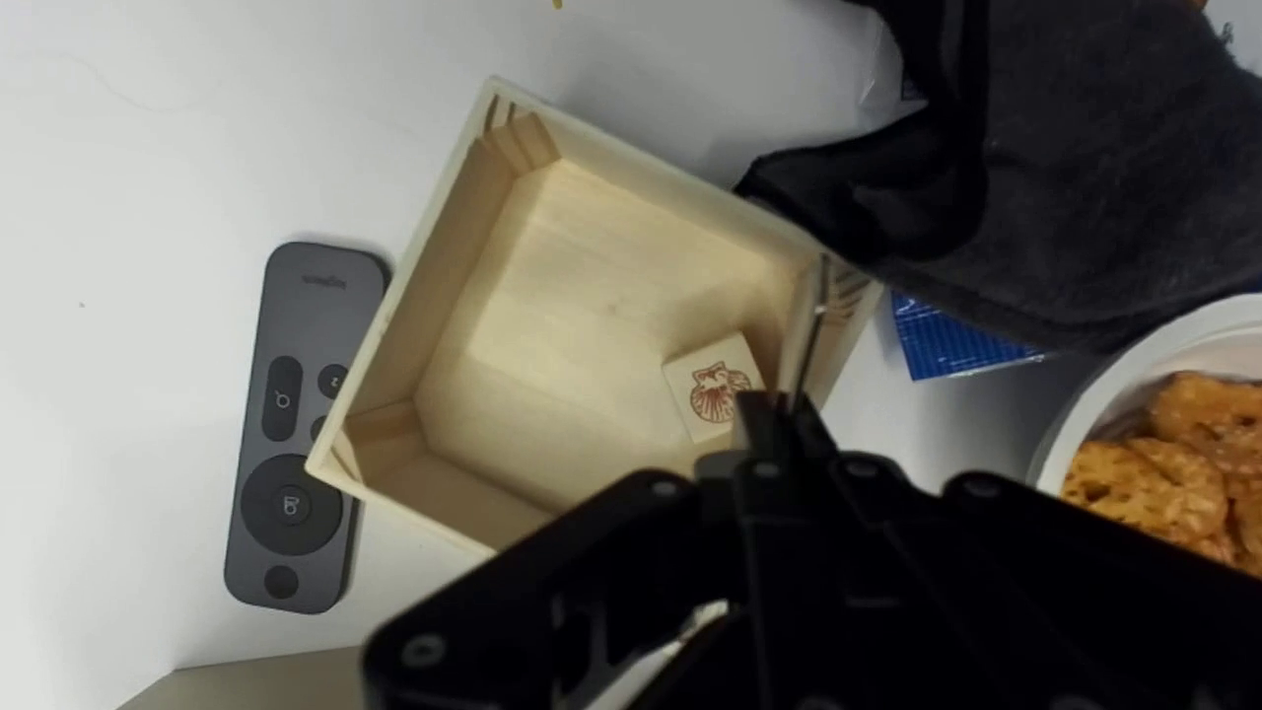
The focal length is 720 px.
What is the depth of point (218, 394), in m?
0.279
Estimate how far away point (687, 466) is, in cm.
27.2
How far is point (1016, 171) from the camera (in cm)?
21.5
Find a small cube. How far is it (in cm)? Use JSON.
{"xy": [713, 386], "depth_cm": 24.3}
